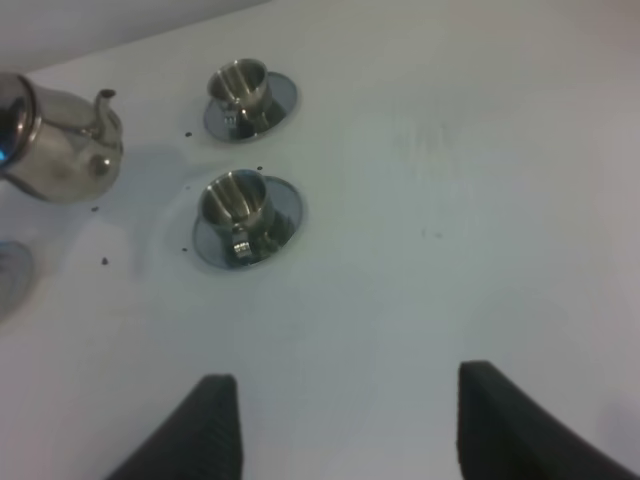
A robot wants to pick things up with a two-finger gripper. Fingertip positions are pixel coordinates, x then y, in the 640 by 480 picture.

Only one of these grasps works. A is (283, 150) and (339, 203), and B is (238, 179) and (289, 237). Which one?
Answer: B

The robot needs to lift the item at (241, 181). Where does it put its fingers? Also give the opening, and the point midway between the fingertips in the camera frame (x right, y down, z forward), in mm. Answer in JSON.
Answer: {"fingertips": [[190, 241], [290, 188]], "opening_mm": 89, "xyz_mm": [-61, -23, 479]}

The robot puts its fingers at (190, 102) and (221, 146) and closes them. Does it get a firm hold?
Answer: No

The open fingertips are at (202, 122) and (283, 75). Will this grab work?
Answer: Yes

